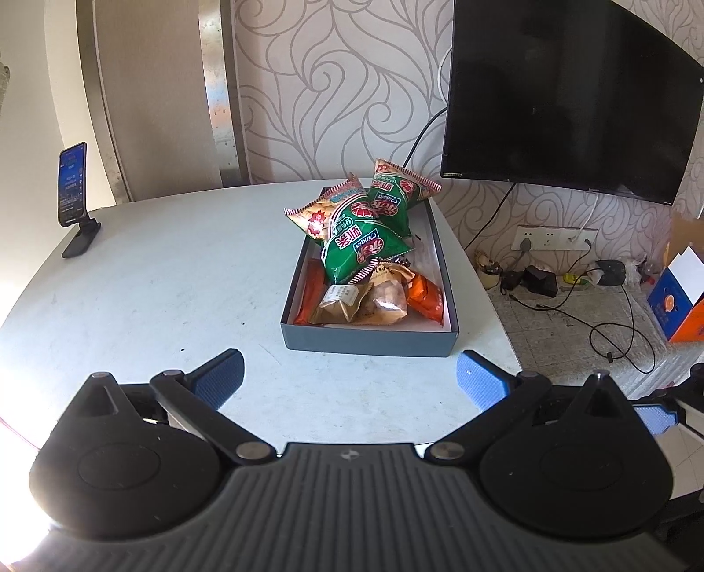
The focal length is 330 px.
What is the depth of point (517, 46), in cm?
47.7
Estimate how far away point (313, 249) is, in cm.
41.6
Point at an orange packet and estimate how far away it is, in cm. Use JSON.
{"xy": [424, 295], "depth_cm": 34.2}
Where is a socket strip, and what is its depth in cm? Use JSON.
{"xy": [554, 231], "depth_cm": 87.9}
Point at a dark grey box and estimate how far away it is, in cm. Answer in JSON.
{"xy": [370, 341], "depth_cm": 31.4}
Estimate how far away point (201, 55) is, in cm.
50.8
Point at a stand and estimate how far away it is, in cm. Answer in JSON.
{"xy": [82, 240], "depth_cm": 50.0}
